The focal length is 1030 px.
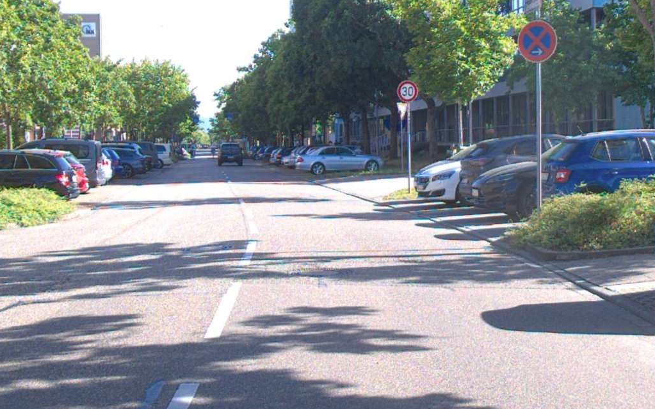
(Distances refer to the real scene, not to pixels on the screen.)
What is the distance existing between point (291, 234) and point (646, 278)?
7.37 metres

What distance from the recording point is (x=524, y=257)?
1366cm

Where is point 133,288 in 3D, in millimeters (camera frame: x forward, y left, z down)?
(11193, 2049, 847)

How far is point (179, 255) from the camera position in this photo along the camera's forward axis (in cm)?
1431

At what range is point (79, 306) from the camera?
10.0 m

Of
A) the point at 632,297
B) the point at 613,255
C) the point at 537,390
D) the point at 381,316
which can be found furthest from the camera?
the point at 613,255

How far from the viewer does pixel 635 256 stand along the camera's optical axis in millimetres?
12781

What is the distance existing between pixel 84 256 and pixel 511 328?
312 inches

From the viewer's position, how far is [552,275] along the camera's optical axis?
11911 mm

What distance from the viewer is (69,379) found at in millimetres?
6928

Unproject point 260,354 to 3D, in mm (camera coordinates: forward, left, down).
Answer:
(7591, 474, 1026)

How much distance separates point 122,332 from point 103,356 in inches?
37.6

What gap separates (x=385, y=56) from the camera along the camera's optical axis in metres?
48.8

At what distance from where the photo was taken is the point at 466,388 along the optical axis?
6.57 metres

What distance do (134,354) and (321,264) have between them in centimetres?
542

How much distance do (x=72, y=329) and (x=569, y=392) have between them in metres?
4.41

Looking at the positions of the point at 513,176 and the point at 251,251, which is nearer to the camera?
the point at 251,251

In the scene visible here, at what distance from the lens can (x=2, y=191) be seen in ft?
72.5

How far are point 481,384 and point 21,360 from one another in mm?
3351

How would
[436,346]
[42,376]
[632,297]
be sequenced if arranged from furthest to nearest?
[632,297], [436,346], [42,376]

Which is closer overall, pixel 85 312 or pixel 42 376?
pixel 42 376

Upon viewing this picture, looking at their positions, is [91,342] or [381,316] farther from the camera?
[381,316]

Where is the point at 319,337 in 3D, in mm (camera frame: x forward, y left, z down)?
(8228, 54, 994)
